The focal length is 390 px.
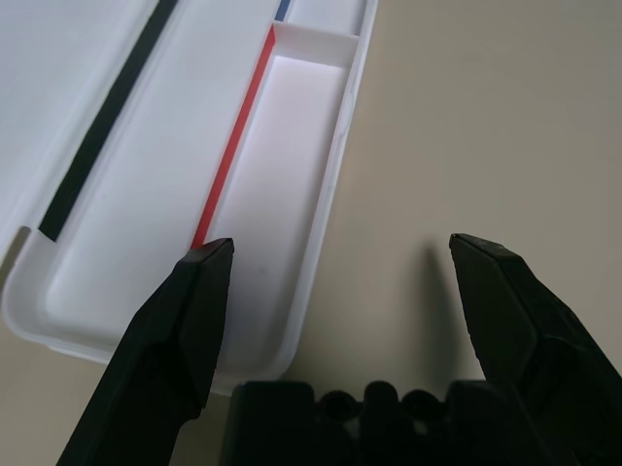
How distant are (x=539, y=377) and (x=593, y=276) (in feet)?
0.258

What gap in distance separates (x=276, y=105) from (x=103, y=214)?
7.8 centimetres

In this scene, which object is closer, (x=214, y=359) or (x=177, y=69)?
(x=214, y=359)

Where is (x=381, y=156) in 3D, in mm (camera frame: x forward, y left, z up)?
(145, -27, 30)

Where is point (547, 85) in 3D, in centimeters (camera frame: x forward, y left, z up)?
(16.0, -10.0, 6.3)

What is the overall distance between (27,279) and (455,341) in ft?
0.455

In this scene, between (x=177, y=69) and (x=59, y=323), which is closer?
(x=59, y=323)

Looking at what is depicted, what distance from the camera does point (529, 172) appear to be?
0.474ft

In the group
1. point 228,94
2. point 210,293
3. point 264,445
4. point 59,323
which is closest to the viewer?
point 264,445

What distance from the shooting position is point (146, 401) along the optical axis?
72mm

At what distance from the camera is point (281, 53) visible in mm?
166

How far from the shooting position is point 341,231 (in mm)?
135

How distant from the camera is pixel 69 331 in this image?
12.1 cm

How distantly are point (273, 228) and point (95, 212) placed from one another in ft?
0.208

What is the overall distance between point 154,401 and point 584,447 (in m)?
0.079

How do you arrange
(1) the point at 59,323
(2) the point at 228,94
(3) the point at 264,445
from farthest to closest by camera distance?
1. (2) the point at 228,94
2. (1) the point at 59,323
3. (3) the point at 264,445

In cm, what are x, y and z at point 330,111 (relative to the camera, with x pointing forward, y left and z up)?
(15.7, -0.8, 5.1)

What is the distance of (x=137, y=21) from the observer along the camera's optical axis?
161mm

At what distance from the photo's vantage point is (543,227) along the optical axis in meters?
0.137

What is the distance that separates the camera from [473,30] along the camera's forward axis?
17.1cm

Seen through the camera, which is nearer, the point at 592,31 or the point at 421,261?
the point at 421,261

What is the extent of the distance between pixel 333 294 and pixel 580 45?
0.162 meters

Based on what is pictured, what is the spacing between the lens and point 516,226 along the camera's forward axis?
0.137 m
